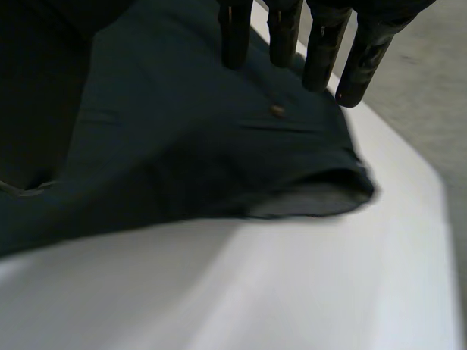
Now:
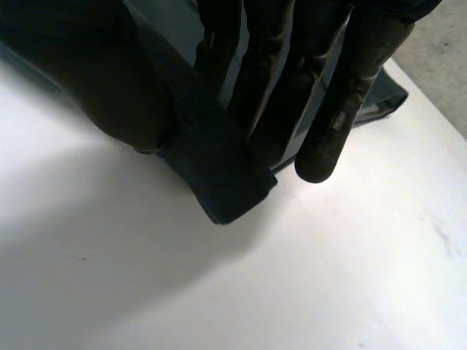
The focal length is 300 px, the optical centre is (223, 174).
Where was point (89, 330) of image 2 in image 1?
out of view
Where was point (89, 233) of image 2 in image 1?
out of view
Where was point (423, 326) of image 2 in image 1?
[285, 279]
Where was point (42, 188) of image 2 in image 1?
out of view
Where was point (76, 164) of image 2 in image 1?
out of view
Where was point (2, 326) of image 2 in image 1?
out of view
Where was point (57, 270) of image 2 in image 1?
out of view
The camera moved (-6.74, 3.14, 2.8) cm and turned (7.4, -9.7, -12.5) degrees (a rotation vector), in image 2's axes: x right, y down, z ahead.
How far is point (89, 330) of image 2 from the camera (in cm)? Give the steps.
In image 1: out of view, so can't triangulate
Depth ~ 11.3 cm
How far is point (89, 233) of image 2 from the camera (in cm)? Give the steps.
In image 1: out of view, so can't triangulate
Depth ~ 12.9 cm
